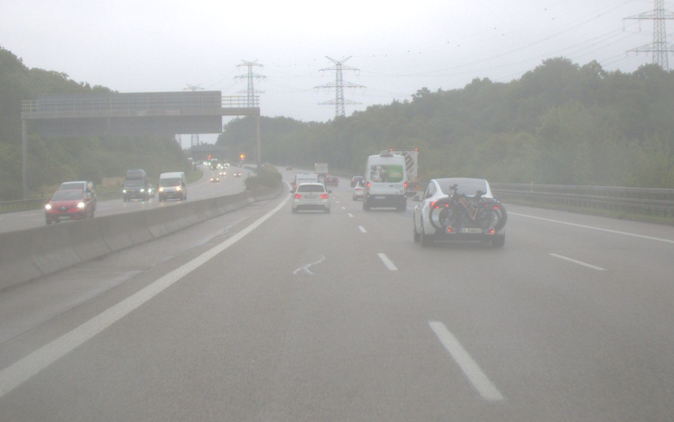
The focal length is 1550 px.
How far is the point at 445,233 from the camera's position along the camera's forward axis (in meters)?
34.1

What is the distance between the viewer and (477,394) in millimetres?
11118

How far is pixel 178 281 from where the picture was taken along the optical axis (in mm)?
23621

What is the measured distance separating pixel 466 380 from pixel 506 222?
22137 mm

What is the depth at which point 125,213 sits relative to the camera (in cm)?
3454

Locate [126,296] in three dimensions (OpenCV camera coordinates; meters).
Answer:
(-2.74, 1.11, 20.26)

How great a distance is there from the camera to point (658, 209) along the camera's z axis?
6149 centimetres

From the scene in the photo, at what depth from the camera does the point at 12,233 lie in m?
22.6

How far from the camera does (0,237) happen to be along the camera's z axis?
71.1ft

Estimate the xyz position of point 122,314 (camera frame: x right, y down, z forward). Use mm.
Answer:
(-2453, 1172, 17720)

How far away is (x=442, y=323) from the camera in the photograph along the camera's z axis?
54.6 ft

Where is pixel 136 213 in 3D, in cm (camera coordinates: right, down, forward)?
(-465, 5, 3594)

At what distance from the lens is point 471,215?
33.4 metres
